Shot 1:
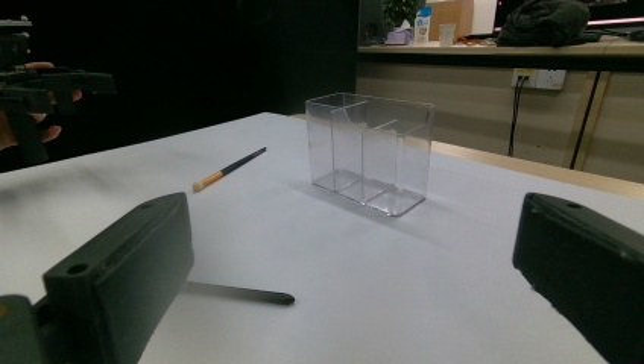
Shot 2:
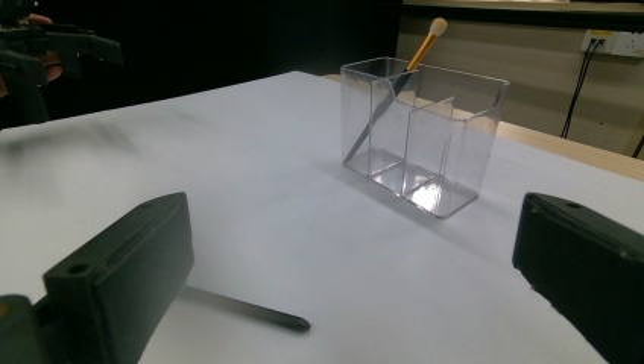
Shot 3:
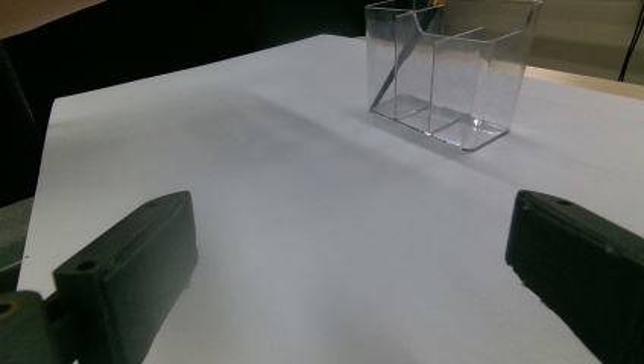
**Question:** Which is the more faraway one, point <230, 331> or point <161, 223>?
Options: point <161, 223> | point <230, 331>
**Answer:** point <230, 331>

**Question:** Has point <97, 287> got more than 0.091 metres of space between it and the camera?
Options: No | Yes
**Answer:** No

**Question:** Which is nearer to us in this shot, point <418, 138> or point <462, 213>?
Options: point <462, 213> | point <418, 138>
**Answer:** point <462, 213>

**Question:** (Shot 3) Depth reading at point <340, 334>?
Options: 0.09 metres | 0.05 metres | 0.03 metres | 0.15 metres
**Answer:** 0.15 metres

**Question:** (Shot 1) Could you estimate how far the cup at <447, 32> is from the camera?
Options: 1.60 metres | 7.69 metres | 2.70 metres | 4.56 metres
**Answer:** 1.60 metres

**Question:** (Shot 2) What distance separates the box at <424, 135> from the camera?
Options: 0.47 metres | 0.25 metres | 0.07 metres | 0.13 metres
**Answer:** 0.25 metres

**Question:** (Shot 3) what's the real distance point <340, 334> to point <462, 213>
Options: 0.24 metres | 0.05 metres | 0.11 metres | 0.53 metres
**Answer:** 0.11 metres

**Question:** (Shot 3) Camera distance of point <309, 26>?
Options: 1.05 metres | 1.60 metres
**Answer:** 1.05 metres

